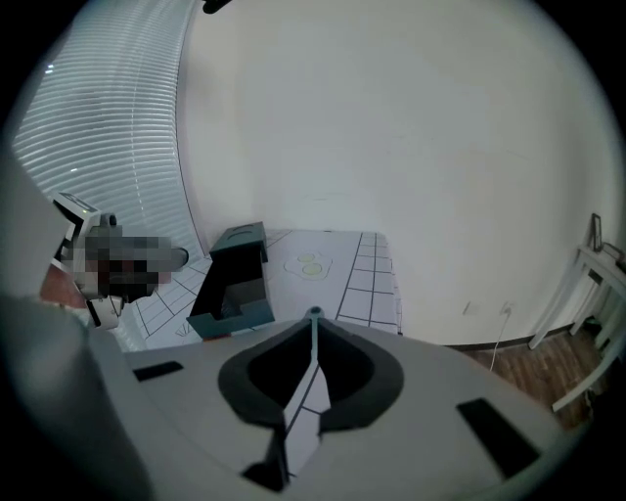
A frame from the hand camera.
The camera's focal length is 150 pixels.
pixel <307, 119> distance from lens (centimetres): 43.0
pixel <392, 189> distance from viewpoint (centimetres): 43.5
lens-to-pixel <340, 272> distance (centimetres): 32.5
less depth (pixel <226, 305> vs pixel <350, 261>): pixel <226, 305>
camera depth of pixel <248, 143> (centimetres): 54.3
